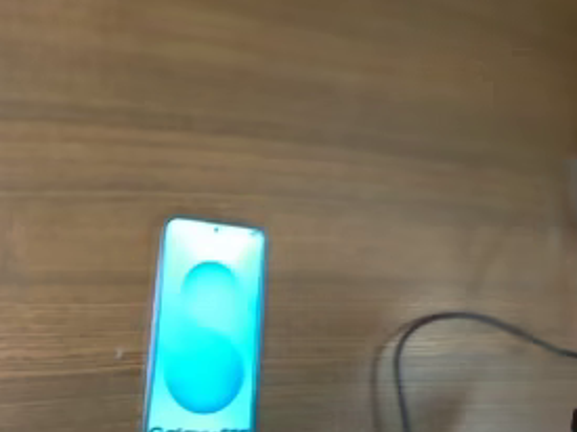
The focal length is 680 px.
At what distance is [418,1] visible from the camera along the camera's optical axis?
1.874ft

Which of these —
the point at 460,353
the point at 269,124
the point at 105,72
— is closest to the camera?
the point at 105,72

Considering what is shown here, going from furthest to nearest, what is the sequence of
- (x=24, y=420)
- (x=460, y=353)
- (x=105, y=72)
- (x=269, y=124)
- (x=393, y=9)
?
(x=393, y=9), (x=460, y=353), (x=269, y=124), (x=105, y=72), (x=24, y=420)

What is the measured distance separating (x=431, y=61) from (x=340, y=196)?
0.152 meters

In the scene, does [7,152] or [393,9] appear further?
[393,9]

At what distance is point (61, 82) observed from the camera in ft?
1.395

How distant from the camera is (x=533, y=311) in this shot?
564mm

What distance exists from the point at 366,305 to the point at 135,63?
233mm

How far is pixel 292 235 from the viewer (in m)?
0.478

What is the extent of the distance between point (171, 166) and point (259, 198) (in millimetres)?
65

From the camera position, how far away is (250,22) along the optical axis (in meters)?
0.495

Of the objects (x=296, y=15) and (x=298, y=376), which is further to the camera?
(x=296, y=15)

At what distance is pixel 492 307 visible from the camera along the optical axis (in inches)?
21.46

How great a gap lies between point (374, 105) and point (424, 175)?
0.222 feet

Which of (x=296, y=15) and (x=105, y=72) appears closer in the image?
(x=105, y=72)

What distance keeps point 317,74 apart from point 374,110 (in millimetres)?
54

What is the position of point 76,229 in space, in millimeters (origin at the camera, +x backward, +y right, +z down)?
(-413, -130, 8)

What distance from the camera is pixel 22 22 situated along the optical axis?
1.382 ft

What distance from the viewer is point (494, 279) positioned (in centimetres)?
55.1

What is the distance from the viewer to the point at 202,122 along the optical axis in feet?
1.520

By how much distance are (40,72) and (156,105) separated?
0.076 m

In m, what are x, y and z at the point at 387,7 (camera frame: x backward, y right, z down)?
(-0.554, 0.080, -0.171)

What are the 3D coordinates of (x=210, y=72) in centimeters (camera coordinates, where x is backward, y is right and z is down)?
(-47.3, -5.5, -10.1)
